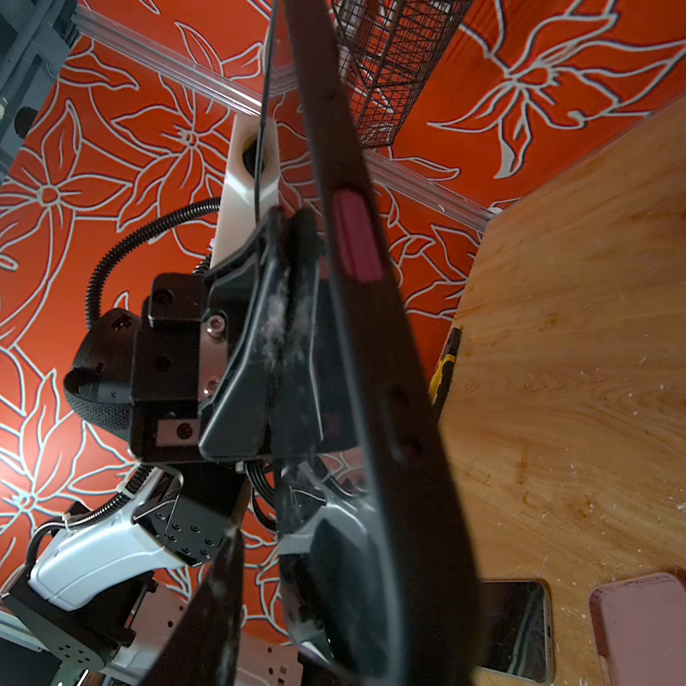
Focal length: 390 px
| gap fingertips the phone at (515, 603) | 0.392 metres |
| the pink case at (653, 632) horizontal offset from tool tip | 0.238 metres to the right |
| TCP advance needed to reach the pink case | 0.082 metres |
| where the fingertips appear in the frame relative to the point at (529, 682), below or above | above |
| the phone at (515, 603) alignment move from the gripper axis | 0.206 metres to the right / 0.295 metres down |
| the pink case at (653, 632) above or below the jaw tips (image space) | below |
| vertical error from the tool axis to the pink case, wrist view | 0.199 metres down |
